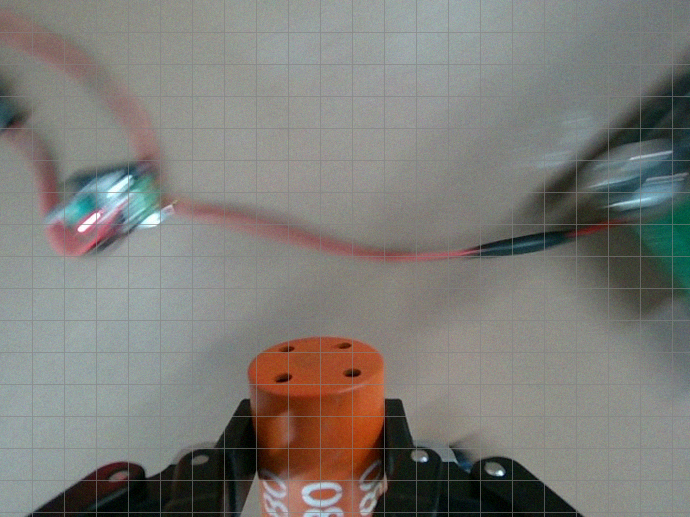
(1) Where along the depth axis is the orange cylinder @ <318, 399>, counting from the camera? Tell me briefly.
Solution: 0.116 m, roughly.
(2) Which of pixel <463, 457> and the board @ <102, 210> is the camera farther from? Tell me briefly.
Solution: Pixel <463, 457> is the farther one.
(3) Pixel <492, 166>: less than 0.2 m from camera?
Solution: Nope
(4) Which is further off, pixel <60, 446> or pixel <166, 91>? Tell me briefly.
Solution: Pixel <60, 446> is further away.
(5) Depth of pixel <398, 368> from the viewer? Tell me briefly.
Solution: Estimated at 0.284 m.
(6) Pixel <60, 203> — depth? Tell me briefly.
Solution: That's 0.249 m.
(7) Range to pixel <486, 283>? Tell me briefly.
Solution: About 0.265 m from the camera.
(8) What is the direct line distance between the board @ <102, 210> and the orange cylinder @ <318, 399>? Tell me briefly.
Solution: Around 0.196 m.
